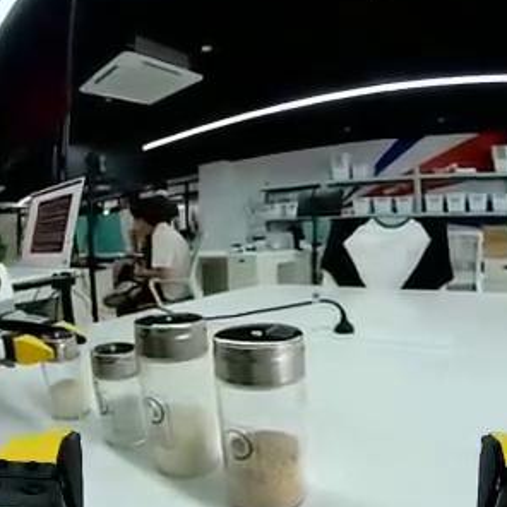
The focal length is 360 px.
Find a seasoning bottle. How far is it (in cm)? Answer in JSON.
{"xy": [259, 357], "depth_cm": 18.5}
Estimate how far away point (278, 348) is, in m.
0.187
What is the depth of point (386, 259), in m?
1.253
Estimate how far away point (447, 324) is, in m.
0.679
